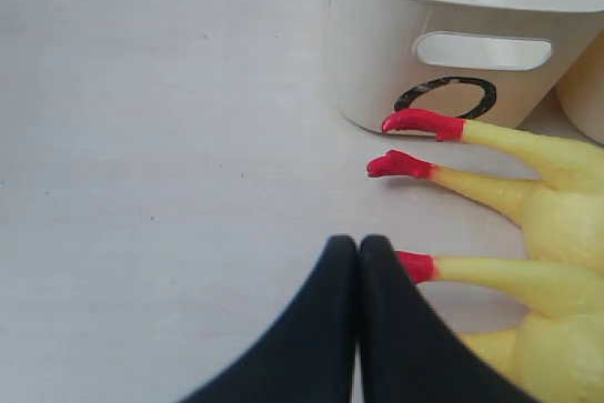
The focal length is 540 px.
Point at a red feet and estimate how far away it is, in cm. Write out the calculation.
Location: (448, 128)
Edge pixels: (387, 118), (462, 129)
Size in pixels = sqrt((462 - 387)^2 + (129 - 118)^2) = 76 px
Real size: about 4.4 cm
Distance from the camera = focal length * real size / size in pixels = 540 * 4.4 / 76 = 31.3 cm
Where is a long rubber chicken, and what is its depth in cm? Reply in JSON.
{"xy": [595, 213], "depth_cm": 29.2}
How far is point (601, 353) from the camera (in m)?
0.244
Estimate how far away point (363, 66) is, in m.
0.336
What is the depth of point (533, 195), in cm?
32.9
